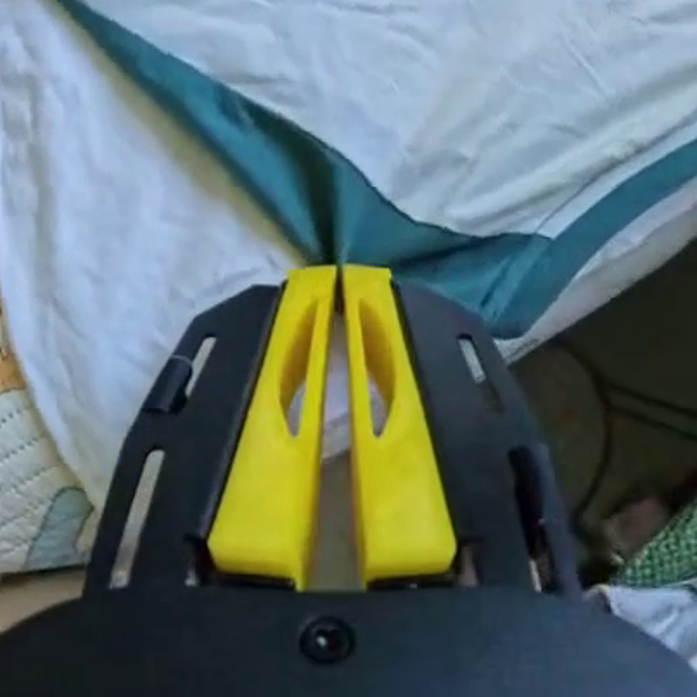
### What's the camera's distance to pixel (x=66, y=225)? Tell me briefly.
0.160 m from the camera.

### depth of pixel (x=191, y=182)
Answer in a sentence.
It's 0.164 m away.

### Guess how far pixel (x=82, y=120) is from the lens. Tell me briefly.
0.155 m from the camera.

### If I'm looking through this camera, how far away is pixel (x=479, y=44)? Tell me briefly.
Roughly 0.165 m from the viewpoint.

